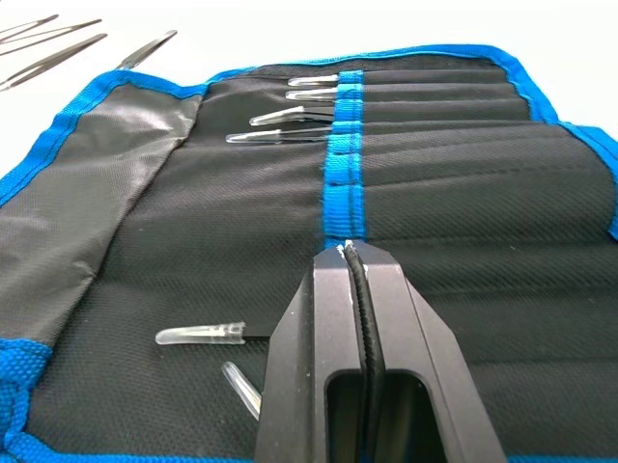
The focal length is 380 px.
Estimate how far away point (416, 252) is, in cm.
11.7
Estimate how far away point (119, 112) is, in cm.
19.4
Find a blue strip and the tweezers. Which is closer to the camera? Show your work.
Blue strip: at (344, 214), depth ≈ 12.4 cm
Tweezers: at (301, 113), depth ≈ 18.1 cm
Compare the depths: 12.4 < 18.1
Closer: blue strip
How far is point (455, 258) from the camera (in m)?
0.115
